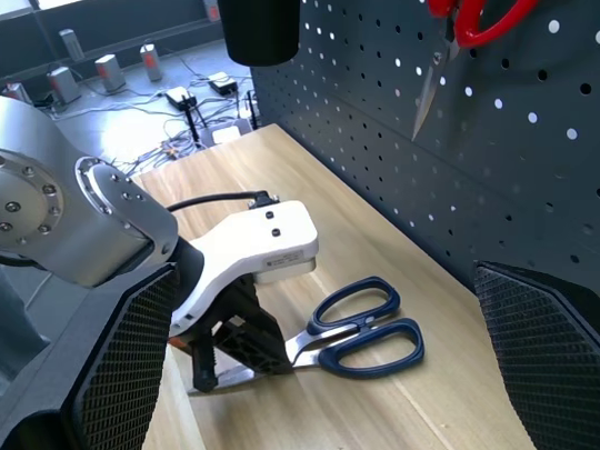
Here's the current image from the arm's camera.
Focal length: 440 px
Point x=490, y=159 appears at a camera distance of 30.9 cm.
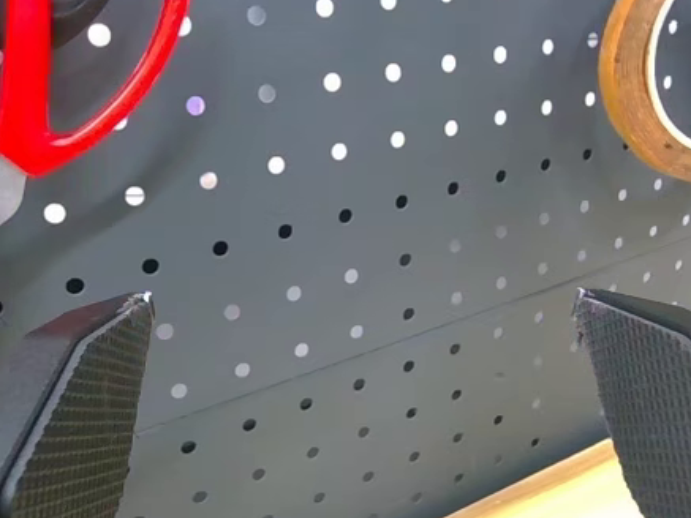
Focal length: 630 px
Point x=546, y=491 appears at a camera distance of 32.4 cm.
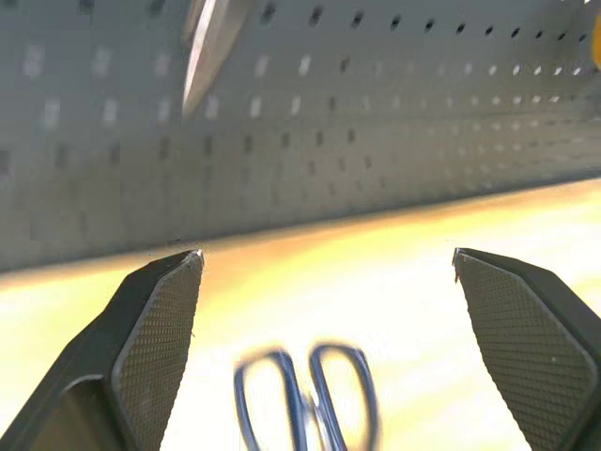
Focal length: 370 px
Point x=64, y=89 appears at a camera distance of 17.6 cm.
